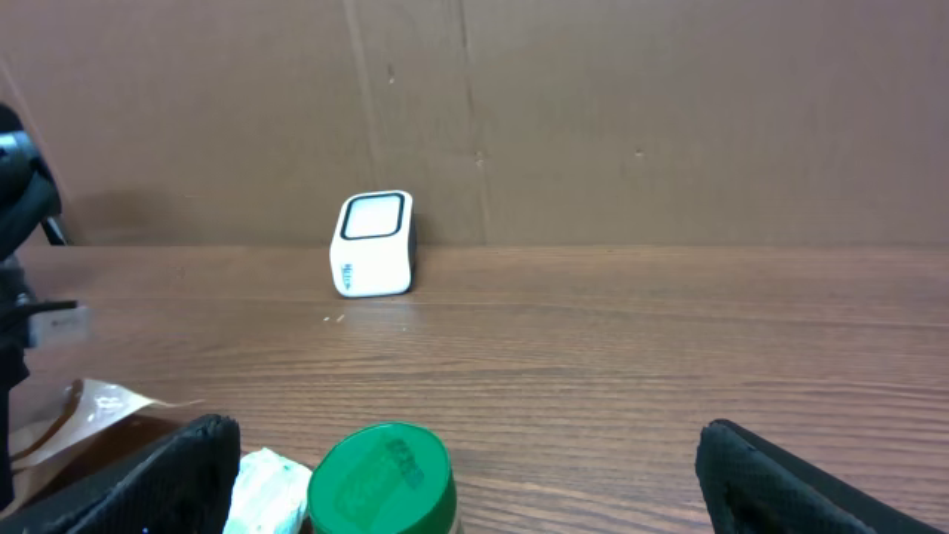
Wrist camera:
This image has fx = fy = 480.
The jar is the target. How far do I shift sideways and vertically to align?
Answer: 4.0 centimetres left and 10.7 centimetres down
From the camera, how far is the jar?
Answer: 21.1 centimetres
